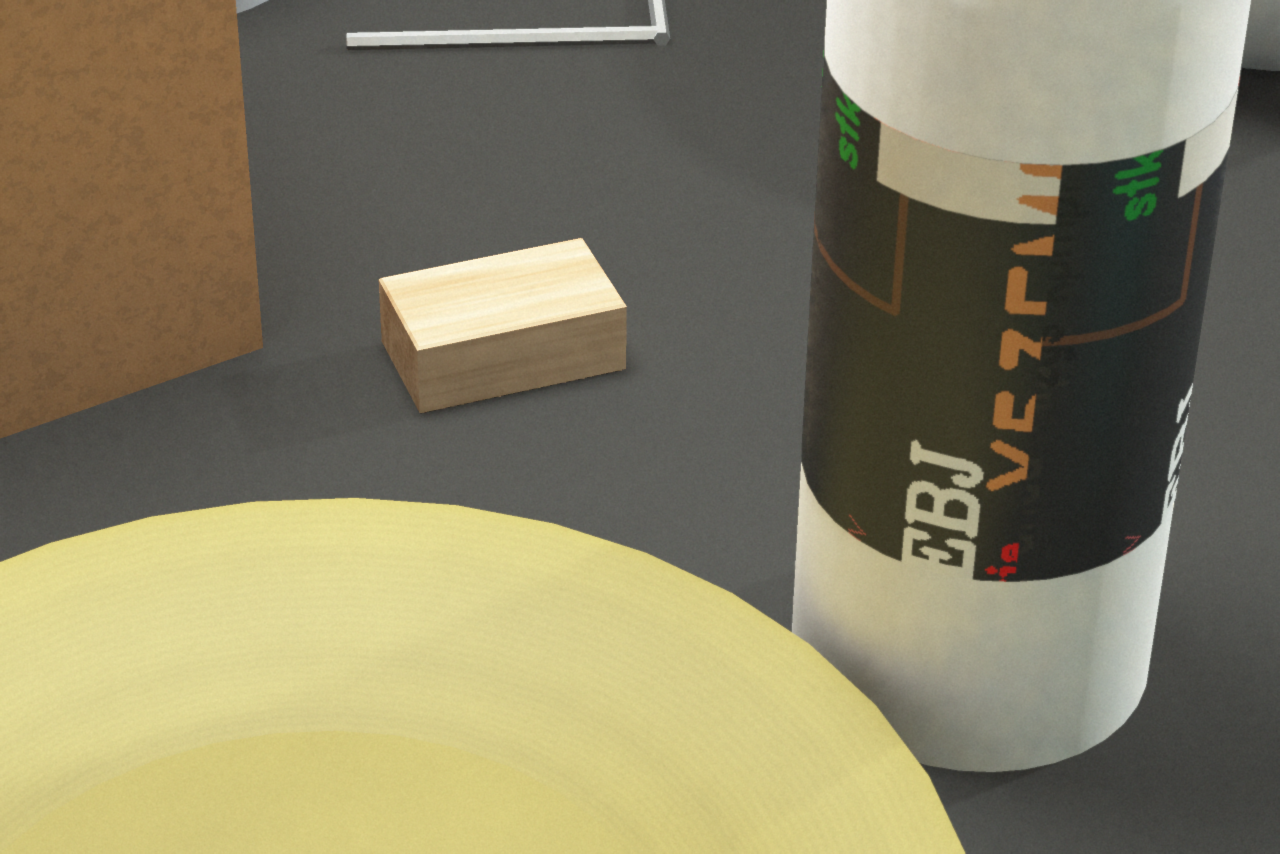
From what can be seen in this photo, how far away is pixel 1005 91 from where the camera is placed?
0.408 m

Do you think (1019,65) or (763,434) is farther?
(763,434)

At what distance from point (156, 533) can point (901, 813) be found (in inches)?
5.34

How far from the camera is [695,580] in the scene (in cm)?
49.3

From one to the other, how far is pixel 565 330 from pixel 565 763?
10.9 centimetres

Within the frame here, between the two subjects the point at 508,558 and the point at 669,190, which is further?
the point at 669,190

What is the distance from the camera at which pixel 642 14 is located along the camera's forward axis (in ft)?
2.220

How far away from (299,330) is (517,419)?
2.00 inches

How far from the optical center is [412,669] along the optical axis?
0.489 metres

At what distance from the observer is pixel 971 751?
482 millimetres

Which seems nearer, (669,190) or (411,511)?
(411,511)

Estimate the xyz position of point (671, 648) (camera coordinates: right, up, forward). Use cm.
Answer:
(0.5, -3.6, 48.5)

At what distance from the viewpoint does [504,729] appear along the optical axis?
1.581 feet

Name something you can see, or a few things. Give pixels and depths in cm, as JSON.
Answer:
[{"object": "hex key", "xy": [519, 36], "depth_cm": 66.3}]

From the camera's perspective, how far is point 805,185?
62.1cm

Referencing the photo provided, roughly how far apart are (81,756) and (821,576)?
0.120 m

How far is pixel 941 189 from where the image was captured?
1.382 feet

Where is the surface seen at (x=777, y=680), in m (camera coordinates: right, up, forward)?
(0.022, -0.040, 0.477)
